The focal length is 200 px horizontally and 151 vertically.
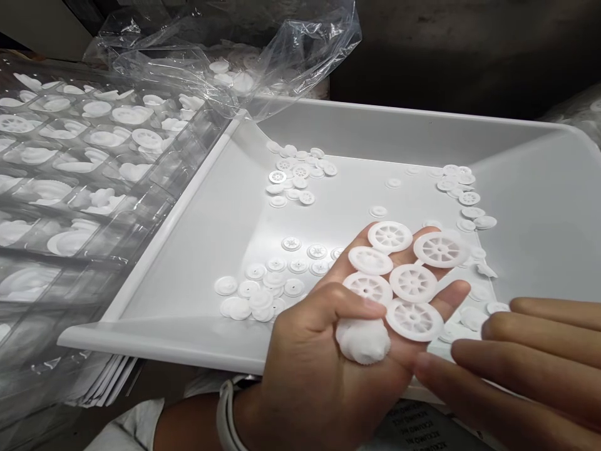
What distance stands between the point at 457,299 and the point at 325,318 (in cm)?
8.1

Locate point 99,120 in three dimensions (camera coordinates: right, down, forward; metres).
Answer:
(-0.235, -0.164, 0.229)

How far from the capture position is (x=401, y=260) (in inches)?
5.15

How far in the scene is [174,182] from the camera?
0.221m

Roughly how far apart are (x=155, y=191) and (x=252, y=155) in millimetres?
159

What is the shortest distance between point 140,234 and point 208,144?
0.541 feet

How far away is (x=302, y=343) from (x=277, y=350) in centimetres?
1.3

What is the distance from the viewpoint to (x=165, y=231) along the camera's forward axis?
0.194 m

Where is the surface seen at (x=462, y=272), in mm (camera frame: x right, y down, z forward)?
(214, 83, 270)

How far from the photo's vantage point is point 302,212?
0.305m

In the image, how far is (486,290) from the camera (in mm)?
264

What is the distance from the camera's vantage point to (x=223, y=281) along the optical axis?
0.231 metres

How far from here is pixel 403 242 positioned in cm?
13.5

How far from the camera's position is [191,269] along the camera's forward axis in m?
0.209

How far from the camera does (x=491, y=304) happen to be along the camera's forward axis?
252 mm

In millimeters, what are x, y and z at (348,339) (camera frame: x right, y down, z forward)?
(23, 74, 100)
